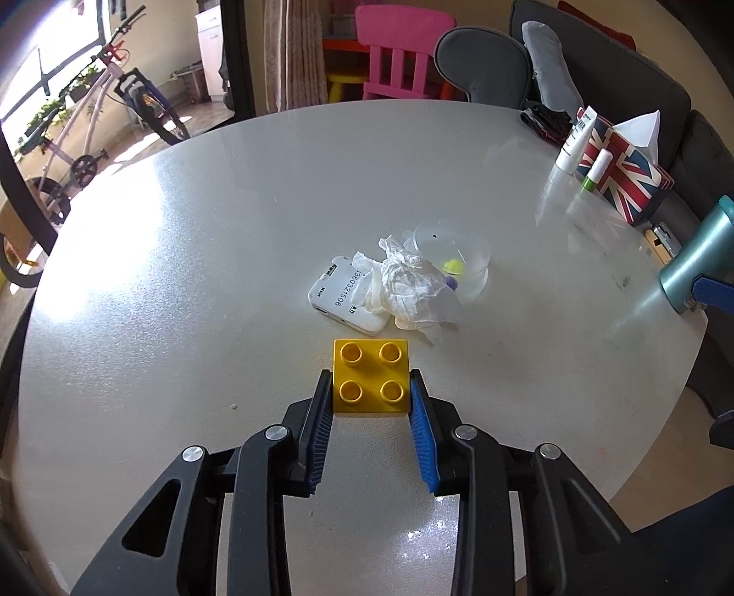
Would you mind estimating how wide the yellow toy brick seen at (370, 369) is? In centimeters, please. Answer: 3.1 centimeters
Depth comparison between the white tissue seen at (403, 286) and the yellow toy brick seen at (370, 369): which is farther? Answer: The white tissue
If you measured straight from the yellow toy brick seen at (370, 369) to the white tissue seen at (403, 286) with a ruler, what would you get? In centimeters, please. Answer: 4.5 centimeters
